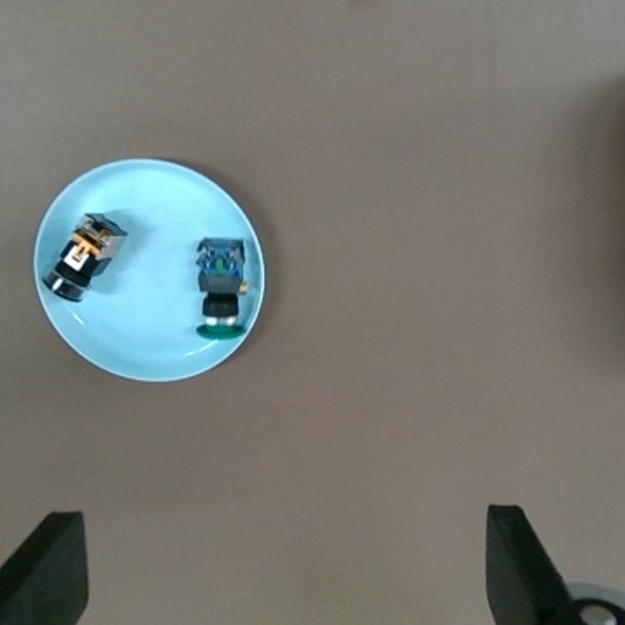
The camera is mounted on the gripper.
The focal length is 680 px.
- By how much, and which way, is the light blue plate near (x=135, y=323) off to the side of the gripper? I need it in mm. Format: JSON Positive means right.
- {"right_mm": -156}
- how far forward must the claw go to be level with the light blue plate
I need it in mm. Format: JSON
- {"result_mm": 405}
